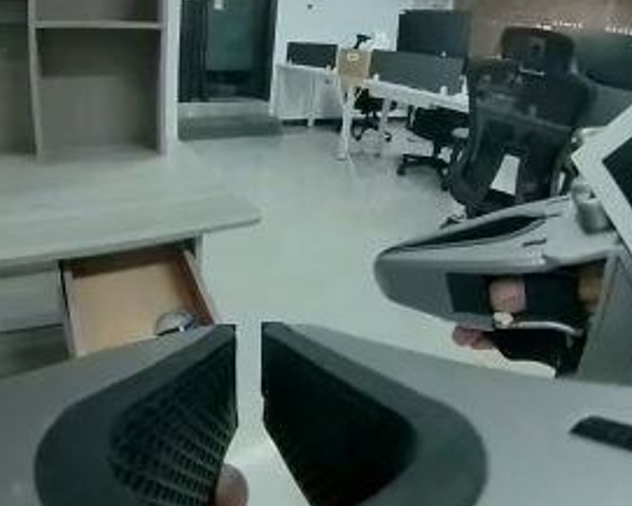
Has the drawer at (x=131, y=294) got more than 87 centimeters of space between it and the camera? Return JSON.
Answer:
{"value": false}
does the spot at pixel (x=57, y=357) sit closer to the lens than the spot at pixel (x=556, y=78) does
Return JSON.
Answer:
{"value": true}
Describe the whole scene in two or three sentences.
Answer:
This is an office seen from behind a gripper's two dark, textured jaws. On the left is a pale wooden desk with shelves above and an open drawer holding a small item. On the right a hand is in a second grey device, with black office chairs and white desks further back.
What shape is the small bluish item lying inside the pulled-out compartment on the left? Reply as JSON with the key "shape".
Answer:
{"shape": "round"}
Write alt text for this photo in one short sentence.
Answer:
A gripper's view of an office with a wooden desk, an open drawer and black chairs.
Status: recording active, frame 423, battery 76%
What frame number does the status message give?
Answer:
Frame 423
